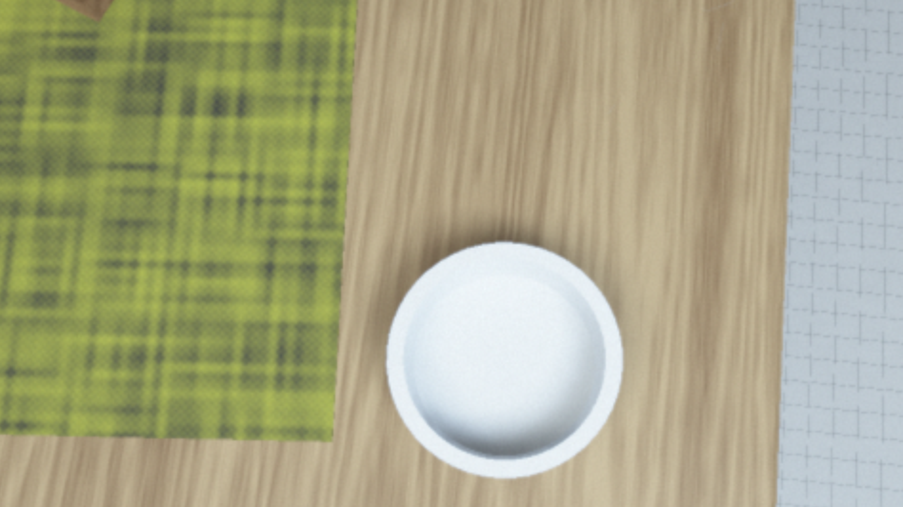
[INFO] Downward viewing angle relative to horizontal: 76°
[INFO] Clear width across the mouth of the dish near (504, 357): 5.7 centimeters
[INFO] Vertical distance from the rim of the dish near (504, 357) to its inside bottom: 1.6 centimeters
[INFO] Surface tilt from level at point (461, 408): 0°
